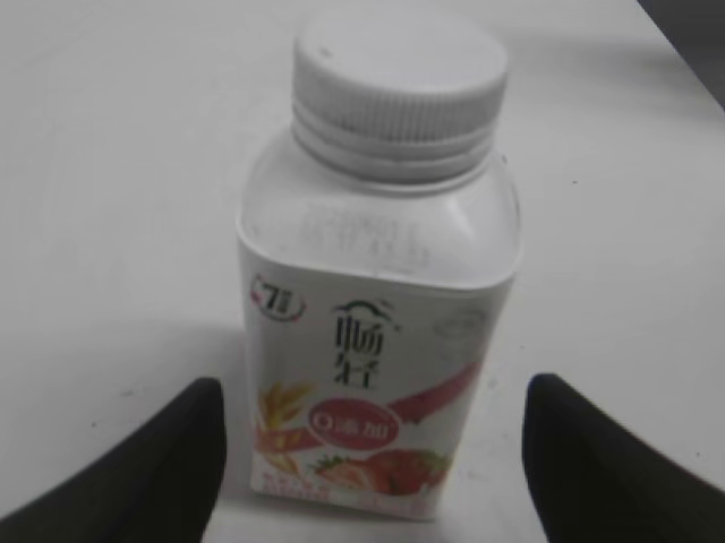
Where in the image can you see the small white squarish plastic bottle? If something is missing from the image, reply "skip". (378, 339)
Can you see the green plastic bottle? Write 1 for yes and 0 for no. 0
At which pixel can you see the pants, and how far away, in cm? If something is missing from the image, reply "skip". skip
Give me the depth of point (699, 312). About 23.3 cm.
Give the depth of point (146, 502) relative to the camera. Close to 8.2 cm.
